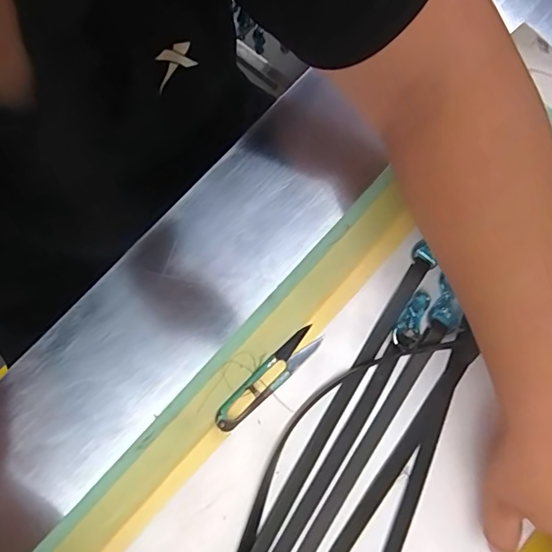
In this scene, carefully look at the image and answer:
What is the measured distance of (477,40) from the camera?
0.278 meters

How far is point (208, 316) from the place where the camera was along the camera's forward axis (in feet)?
1.277

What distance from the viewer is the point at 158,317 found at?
0.386 m

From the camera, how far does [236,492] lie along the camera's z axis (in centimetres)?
36.8

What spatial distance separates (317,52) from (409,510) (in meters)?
0.340

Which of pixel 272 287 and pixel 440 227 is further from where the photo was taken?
pixel 272 287

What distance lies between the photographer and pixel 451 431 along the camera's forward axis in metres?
0.374

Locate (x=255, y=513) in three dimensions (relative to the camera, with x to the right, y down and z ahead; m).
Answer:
(-0.016, 0.184, 0.365)

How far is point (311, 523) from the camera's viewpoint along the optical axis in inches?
14.30

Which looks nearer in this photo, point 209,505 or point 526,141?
point 526,141

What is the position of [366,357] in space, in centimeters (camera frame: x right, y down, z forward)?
(7.3, 6.6, 38.3)

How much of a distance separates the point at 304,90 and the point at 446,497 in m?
0.361

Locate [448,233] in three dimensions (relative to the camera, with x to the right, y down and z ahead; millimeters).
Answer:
(114, -28, 313)

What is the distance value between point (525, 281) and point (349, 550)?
9.40 inches

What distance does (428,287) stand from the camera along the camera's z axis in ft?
1.294

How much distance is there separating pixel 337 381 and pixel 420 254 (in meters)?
0.126

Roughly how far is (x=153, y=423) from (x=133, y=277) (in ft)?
0.387

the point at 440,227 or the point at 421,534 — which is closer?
the point at 440,227

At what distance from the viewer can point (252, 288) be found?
394mm

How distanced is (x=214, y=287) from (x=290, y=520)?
7.57 inches

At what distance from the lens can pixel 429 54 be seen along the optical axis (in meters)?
0.281
